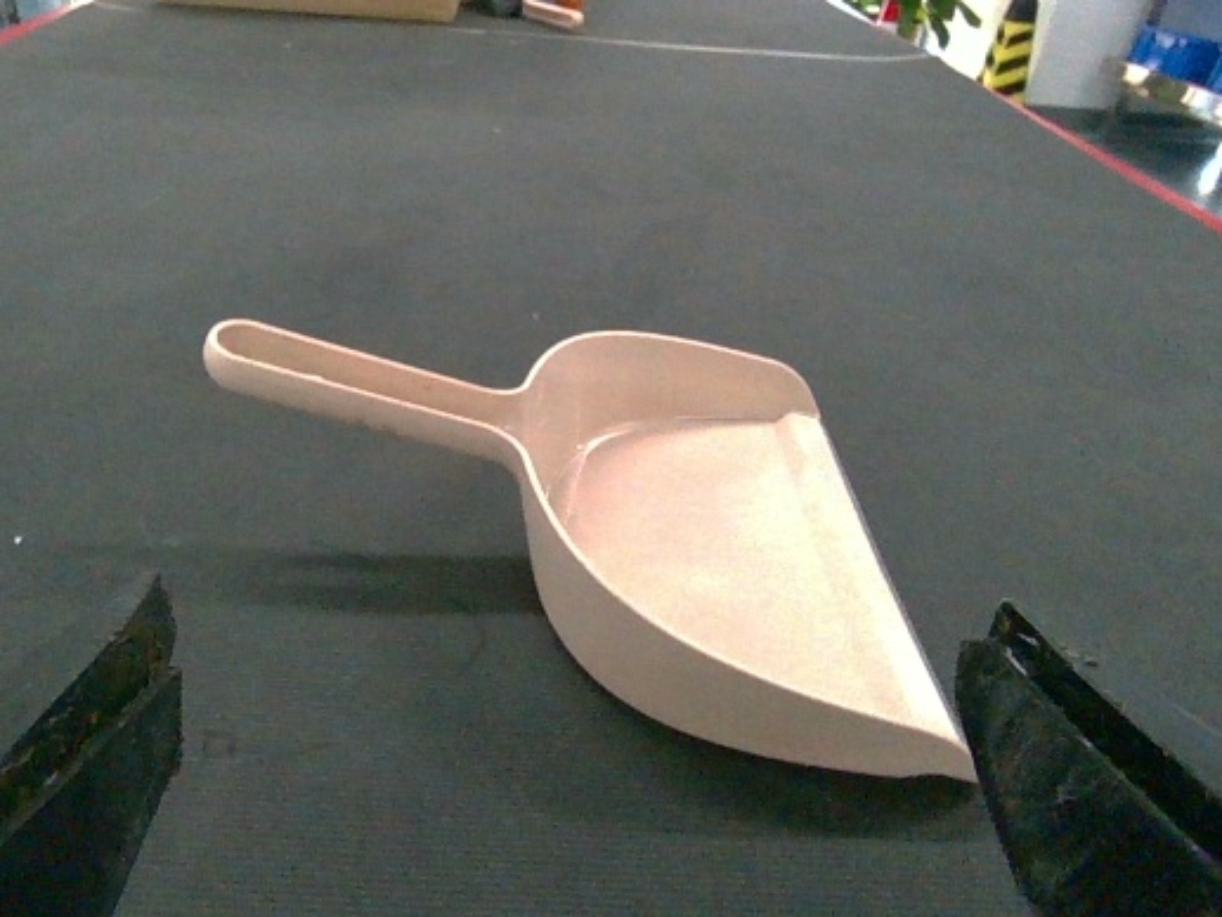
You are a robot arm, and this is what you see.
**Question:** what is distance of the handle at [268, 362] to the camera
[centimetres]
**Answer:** 37.1 cm from the camera.

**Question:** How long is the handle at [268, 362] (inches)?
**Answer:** I'd guess 4.7 in.

